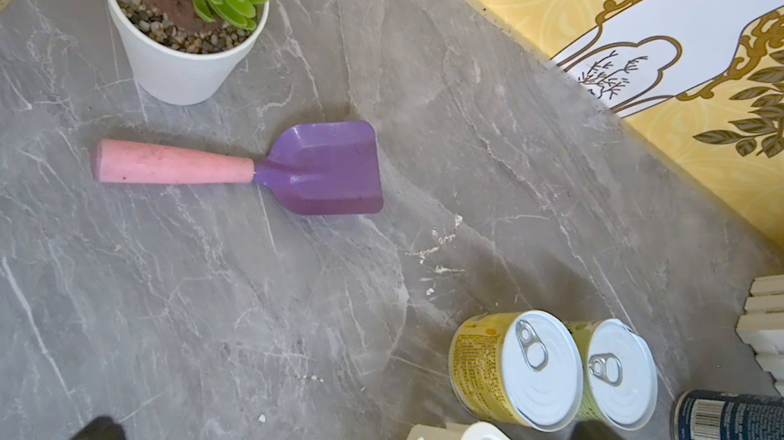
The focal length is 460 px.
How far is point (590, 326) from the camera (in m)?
0.364
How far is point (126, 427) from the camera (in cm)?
27.4
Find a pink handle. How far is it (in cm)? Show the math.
Location: (126, 162)
Endpoints: (93, 160), (253, 166)
Apparent span = sqrt((253 - 93)^2 + (166 - 160)^2) = 160 px
True span ≈ 10.1 cm
Distance = focal length * true span / apparent span = 460 * 10.1 / 160 = 29.0 cm
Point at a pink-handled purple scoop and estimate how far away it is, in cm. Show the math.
Location: (319, 173)
Endpoints: (95, 174), (378, 167)
Apparent span = sqrt((378 - 95)^2 + (174 - 167)^2) = 283 px
True span ≈ 19.8 cm
Distance = focal length * true span / apparent span = 460 * 19.8 / 283 = 32.2 cm
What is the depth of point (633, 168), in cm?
53.3
